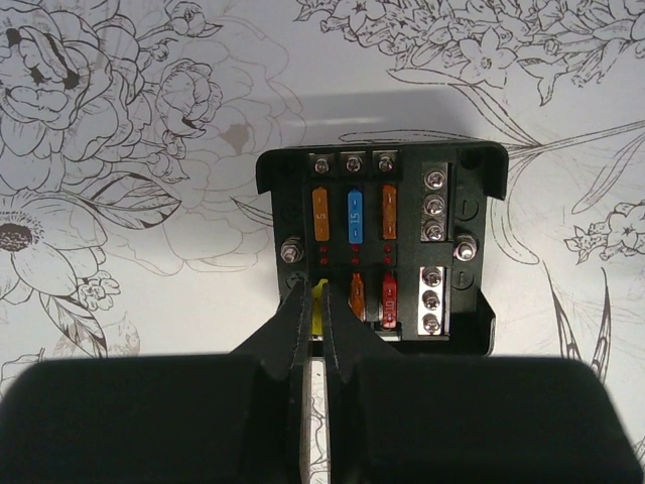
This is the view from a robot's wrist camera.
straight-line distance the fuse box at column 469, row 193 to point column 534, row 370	127 mm.
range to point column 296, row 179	154 mm.
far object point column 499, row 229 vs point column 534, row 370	Point column 499, row 229.
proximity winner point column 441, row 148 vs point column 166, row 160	Point column 441, row 148.
